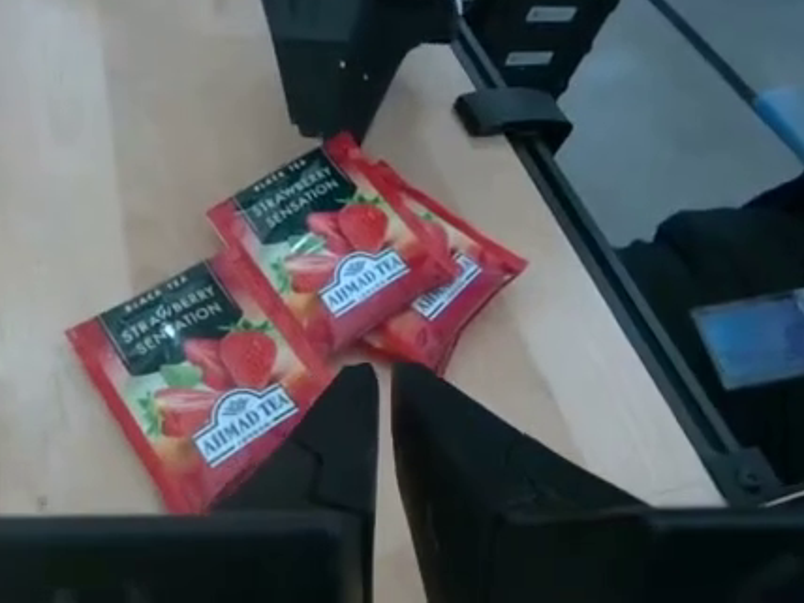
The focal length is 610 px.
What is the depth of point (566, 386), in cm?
21.9
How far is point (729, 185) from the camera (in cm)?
152.5
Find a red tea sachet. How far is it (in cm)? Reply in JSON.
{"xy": [200, 359], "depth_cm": 19.9}
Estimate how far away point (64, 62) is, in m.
0.282
